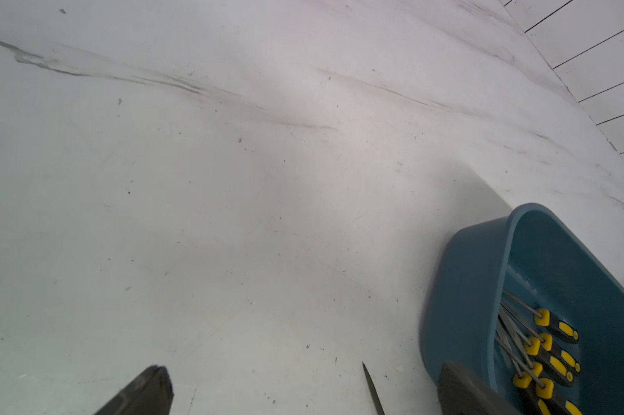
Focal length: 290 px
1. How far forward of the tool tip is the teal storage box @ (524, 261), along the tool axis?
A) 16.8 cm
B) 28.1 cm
A) 16.8 cm
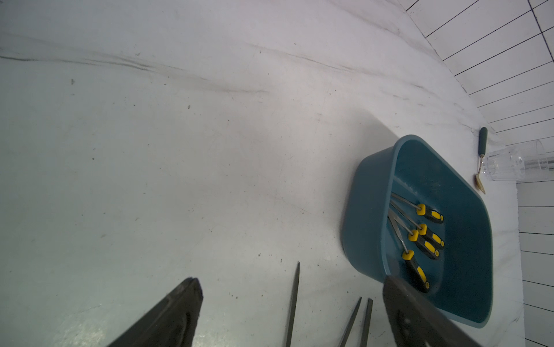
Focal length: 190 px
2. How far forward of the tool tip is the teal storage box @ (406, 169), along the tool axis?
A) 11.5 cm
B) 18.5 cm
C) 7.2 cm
B) 18.5 cm
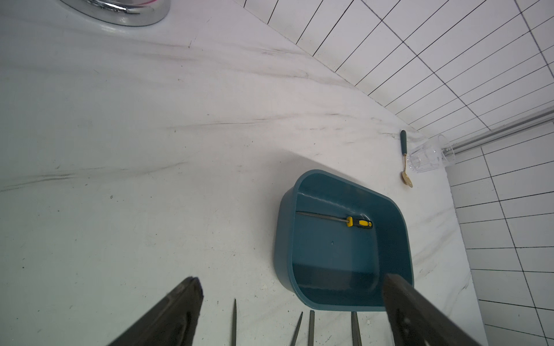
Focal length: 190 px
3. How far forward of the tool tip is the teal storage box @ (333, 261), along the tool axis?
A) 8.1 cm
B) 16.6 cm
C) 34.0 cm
B) 16.6 cm
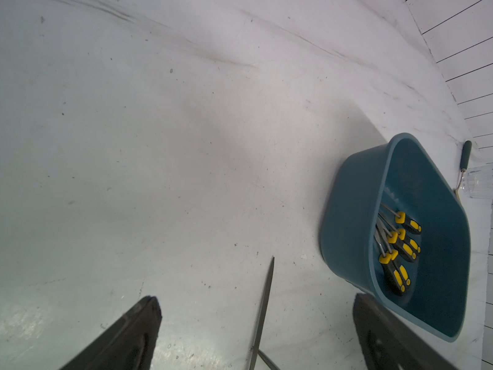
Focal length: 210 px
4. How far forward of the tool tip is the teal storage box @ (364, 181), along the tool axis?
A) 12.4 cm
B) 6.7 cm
A) 12.4 cm
